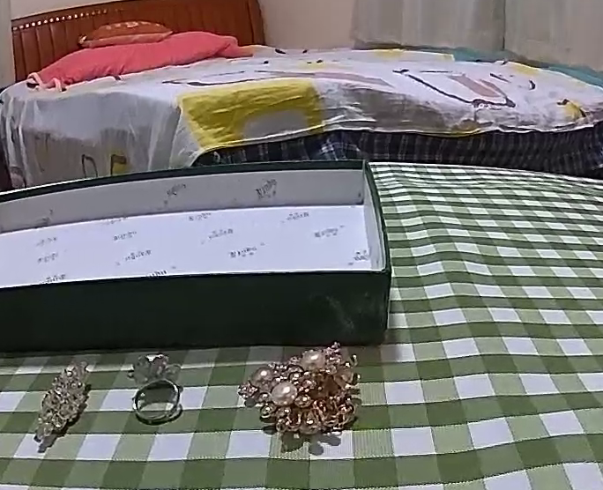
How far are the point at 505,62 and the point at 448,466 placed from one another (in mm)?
1842

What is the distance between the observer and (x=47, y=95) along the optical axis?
157.0 centimetres

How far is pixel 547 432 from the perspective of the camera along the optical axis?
0.570ft

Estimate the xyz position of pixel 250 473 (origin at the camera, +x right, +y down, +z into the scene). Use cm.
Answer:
(-1.7, 7.4, 16.5)

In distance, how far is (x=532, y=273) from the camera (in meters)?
0.307

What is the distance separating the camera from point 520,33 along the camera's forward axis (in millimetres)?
1711

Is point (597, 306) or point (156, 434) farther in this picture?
point (597, 306)

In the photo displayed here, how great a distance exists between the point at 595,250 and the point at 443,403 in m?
0.220

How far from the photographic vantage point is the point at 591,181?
59.2 cm

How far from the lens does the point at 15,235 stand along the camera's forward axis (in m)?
0.427

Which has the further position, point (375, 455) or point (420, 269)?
point (420, 269)

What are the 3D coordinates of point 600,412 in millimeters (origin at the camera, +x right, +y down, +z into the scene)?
(118, 60, 183)

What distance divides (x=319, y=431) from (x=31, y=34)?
2707 millimetres

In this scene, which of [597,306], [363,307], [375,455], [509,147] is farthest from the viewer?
[509,147]

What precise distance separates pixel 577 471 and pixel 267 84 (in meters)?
0.696

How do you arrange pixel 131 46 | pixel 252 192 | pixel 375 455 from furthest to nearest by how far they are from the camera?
pixel 131 46 > pixel 252 192 > pixel 375 455

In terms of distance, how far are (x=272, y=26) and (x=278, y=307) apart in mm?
3006

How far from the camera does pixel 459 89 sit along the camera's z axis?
109.1 cm

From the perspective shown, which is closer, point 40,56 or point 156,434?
point 156,434

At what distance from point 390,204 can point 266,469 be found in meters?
0.297

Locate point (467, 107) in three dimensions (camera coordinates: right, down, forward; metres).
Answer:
(0.310, -0.276, 0.991)

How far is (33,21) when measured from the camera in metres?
2.252

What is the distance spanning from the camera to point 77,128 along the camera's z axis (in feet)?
3.434
